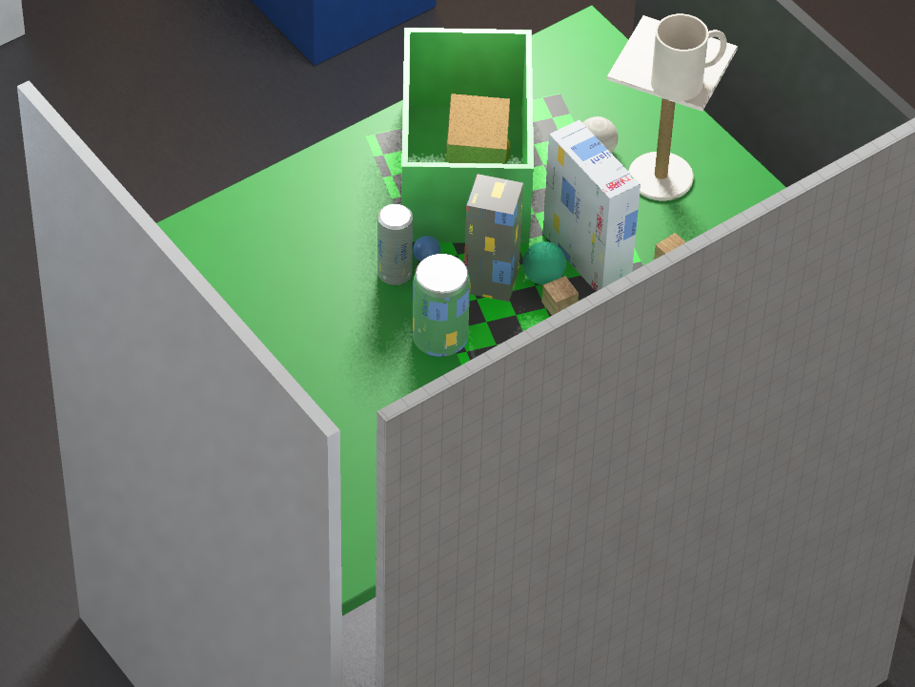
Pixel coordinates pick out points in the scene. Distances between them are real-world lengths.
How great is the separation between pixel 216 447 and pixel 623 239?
2.345 ft

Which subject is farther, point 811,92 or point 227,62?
point 227,62

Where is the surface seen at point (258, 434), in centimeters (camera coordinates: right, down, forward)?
(-27.4, 12.5, 438.4)

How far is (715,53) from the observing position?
191.31 inches

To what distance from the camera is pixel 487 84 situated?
5.09m

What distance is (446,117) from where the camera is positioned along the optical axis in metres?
5.12

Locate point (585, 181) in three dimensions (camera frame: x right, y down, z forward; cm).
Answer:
(19.2, -24.2, 475.3)

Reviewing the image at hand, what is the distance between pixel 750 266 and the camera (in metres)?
4.28

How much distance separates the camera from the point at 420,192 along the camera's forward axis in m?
4.86

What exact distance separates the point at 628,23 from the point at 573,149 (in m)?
1.84

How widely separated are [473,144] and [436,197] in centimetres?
11.3

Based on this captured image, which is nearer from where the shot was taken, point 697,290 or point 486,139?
point 697,290

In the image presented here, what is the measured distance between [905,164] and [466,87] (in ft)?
3.16

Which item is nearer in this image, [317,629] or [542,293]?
[317,629]

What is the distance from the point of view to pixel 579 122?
4808 millimetres

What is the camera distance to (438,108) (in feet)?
16.83

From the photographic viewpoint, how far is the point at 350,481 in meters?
4.64
